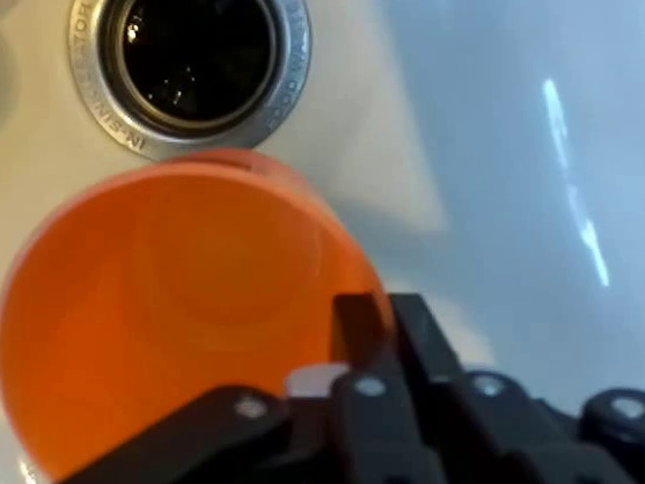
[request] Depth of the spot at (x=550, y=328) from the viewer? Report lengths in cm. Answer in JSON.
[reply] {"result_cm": 43.2}
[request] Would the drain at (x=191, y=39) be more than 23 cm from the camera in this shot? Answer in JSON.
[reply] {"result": true}
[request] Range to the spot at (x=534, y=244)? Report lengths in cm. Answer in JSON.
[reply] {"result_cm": 42.5}
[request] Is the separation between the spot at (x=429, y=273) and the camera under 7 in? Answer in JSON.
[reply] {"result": false}
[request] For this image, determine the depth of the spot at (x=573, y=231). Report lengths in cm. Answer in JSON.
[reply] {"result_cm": 42.4}
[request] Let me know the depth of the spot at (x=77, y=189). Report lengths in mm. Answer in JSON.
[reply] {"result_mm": 408}
